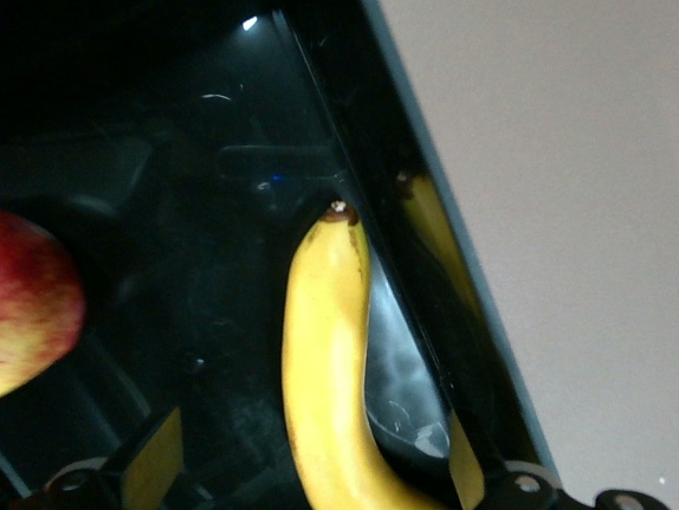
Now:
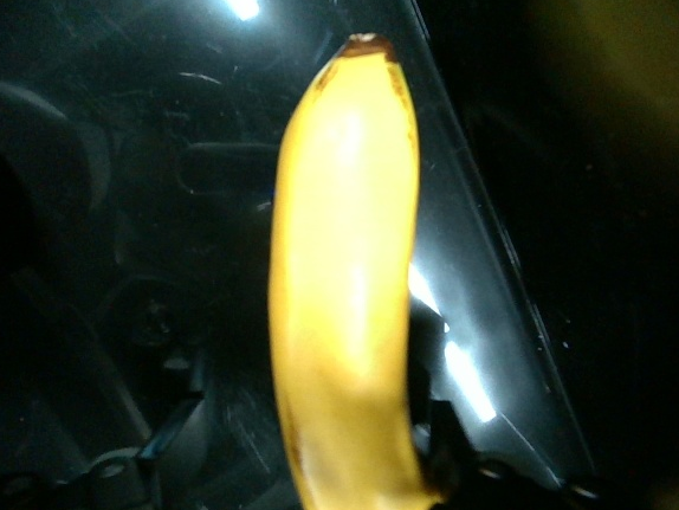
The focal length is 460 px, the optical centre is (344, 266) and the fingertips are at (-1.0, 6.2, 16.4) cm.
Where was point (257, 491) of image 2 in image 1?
[249, 474]
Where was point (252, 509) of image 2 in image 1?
[245, 488]
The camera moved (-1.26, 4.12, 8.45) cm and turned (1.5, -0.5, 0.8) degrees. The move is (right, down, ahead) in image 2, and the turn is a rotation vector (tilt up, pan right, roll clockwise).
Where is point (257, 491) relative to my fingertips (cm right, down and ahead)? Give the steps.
In image 1: (249, 474)
Lens distortion: small
With the camera's turn undone = (249, 474) rotated by (-1.5, 0.5, -0.8) degrees = (255, 490)
Disparity in x = 255 − 257 = -2 px, too small to triangulate
Estimated depth ≈ 15.4 cm
Right of the camera = (x − centre x) × depth ÷ focal length = (257 − 344) × 15.4 ÷ 460 = -2.9 cm
Down from the camera = (y − centre y) × depth ÷ focal length = (491 − 266) × 15.4 ÷ 460 = 7.5 cm
Offset = (right, down, depth) − fingertips = (-2.9, 7.5, 15.4) − (-1.0, 6.2, 16.4) = (-1.9, 1.3, -1.0) cm
Between the fingers? maybe
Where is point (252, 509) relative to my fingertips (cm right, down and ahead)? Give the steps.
In image 1: (245, 488)
Lens distortion: small
With the camera's turn undone = (245, 488) rotated by (-1.5, 0.5, -0.8) degrees = (251, 504)
Disparity in y = 504 − 509 = -5 px, too small to triangulate
Estimated depth ≈ 15.5 cm
Right of the camera = (x − centre x) × depth ÷ focal length = (252 − 344) × 15.5 ÷ 460 = -3.1 cm
Down from the camera = (y − centre y) × depth ÷ focal length = (509 − 266) × 15.5 ÷ 460 = 8.2 cm
Offset = (right, down, depth) − fingertips = (-3.1, 8.2, 15.5) − (-1.0, 6.2, 16.4) = (-2.1, 2.0, -0.9) cm
Between the fingers? no
